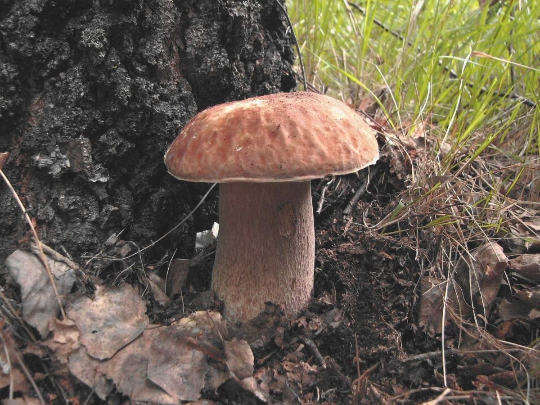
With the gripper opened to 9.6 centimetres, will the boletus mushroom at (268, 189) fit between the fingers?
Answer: No
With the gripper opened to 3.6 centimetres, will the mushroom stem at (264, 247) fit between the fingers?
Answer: No
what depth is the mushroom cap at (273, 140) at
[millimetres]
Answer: ~231 millimetres
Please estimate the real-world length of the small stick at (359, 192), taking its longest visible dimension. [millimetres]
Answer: ~43 millimetres
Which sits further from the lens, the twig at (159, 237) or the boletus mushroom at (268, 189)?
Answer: The twig
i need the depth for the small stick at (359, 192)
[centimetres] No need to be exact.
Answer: ~35 centimetres
